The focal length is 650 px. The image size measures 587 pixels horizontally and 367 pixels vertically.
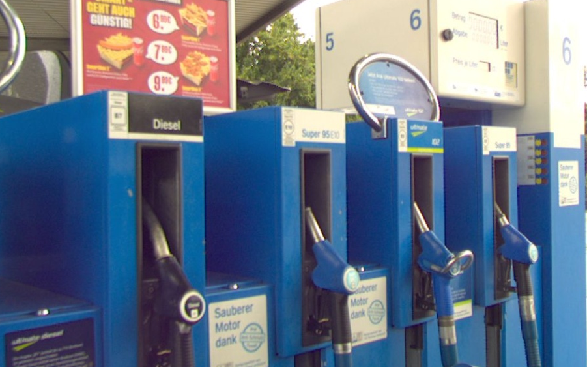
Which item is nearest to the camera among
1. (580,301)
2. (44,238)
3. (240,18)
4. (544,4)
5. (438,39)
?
(240,18)

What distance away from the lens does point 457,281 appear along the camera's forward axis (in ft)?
33.6

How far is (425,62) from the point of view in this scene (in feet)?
6.18

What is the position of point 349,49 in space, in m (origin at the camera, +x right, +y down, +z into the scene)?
(0.19, -0.43, 2.15)

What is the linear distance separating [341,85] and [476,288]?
8234mm

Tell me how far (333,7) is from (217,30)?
690 millimetres

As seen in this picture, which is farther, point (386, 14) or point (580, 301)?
point (580, 301)

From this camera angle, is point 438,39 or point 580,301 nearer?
point 438,39

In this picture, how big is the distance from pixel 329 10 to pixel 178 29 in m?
0.86

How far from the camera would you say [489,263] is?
10.3m

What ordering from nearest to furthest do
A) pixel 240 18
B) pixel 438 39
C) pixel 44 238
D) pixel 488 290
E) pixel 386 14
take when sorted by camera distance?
pixel 240 18, pixel 438 39, pixel 386 14, pixel 44 238, pixel 488 290

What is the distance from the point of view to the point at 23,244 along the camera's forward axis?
7.50 feet

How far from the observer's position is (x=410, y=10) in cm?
194

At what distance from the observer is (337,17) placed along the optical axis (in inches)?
86.7

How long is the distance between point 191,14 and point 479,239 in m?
9.12

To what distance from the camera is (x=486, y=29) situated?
2.07 m

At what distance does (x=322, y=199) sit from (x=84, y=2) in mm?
918

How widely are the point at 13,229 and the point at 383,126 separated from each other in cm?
139

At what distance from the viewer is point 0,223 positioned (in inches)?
87.7

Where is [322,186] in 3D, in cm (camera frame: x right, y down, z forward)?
(9, 1, 202)

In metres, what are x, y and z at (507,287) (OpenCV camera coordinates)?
(3.20, 1.48, 9.68)

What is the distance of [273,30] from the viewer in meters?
1.56

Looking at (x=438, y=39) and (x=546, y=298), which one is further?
(x=546, y=298)
